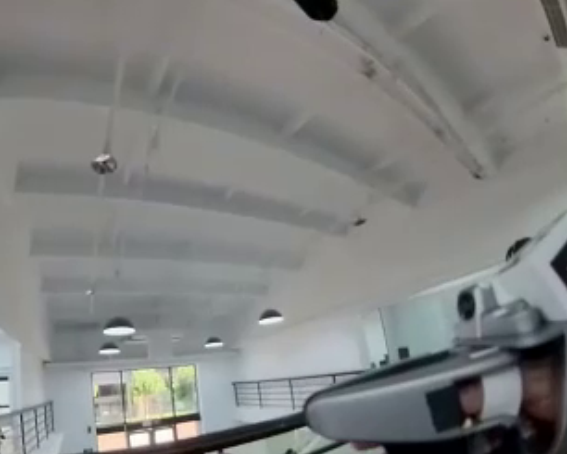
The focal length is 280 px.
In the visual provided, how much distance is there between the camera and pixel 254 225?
4.99m

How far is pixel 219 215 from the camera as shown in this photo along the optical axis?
4488mm

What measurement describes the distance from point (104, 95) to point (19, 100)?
79.2 cm

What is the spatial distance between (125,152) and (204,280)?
11.277 ft

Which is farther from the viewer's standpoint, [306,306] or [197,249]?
[306,306]

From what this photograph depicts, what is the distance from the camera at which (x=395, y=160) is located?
3988 millimetres

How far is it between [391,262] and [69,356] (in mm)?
6880

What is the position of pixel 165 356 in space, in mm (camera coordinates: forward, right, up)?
(5285, -2538, -2778)

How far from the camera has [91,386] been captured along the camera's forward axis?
4.38 meters

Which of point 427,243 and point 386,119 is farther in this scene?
point 427,243

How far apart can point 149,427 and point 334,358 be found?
441.8 centimetres

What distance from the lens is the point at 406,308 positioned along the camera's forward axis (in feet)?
18.18

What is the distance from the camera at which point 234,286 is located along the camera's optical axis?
19.739 feet

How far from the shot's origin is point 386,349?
544.7cm

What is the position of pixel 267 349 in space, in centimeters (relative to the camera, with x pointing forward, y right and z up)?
(604.5, -27.9, -276.9)

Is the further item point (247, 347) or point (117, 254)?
point (247, 347)

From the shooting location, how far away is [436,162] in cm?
423.7

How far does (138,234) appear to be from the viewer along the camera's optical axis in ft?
14.08

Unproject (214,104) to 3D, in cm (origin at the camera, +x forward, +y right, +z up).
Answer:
(274.5, -61.6, 121.3)

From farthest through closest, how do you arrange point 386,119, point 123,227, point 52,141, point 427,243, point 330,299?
1. point 330,299
2. point 427,243
3. point 123,227
4. point 386,119
5. point 52,141

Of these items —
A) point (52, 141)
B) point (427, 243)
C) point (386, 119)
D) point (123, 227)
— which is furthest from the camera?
point (427, 243)

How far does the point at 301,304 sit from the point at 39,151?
5.33 meters

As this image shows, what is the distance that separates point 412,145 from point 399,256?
1.98m
